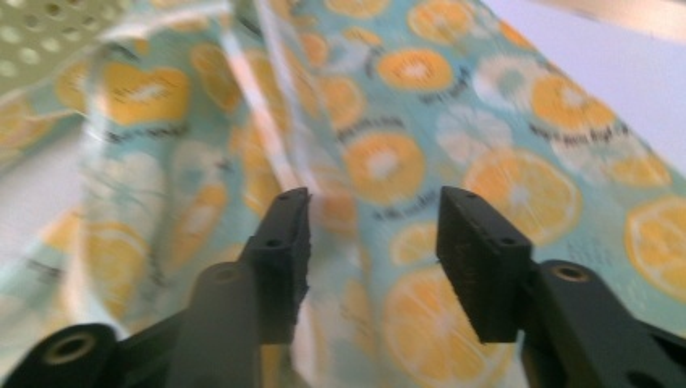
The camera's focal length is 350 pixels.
**distance from camera to the surface at (209, 359) in inches?**
Around 1.9 inches.

**Give me the depth of the surface at (283, 225). Use inches.**
Around 3.2 inches.

**Find the depth of the surface at (228, 322). Use inches.**
Around 2.2 inches.

**For this image, is the camera closer to the surface at (481, 286) or not, when compared with the surface at (669, 139)?**
Yes.

**Camera-to-surface at (510, 324) range in inches?**
Around 2.9 inches.

**how far away is the surface at (224, 23) from the camera in this shot
Use inches.**
Around 7.1 inches.

